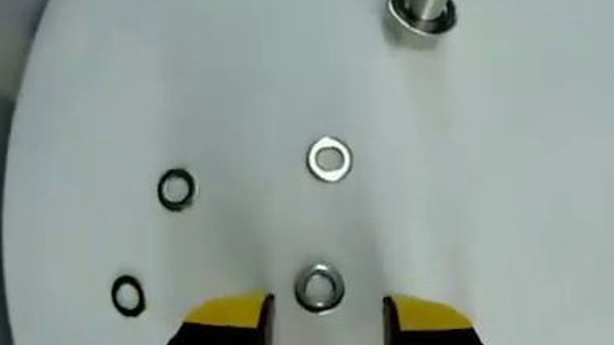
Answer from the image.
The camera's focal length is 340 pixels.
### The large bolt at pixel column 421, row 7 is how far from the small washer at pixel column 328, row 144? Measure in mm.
75 mm

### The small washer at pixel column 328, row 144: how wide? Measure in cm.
1.9 cm

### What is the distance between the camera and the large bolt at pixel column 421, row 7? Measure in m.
0.138 m

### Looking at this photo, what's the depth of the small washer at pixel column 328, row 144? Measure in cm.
14.2 cm

